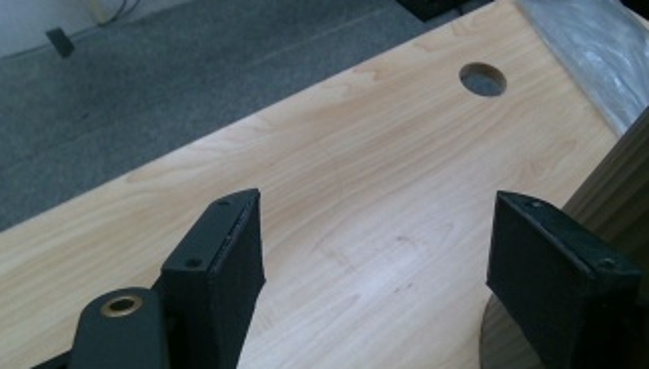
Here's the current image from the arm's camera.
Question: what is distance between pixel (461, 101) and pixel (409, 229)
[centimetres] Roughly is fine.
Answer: 16cm

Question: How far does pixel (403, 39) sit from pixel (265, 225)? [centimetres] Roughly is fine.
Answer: 130cm

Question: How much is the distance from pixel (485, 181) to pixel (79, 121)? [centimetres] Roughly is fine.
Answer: 120cm

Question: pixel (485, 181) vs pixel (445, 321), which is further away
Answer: Pixel (485, 181)

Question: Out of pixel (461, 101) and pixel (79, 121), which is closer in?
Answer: Pixel (461, 101)

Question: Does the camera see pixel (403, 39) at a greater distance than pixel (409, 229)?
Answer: Yes

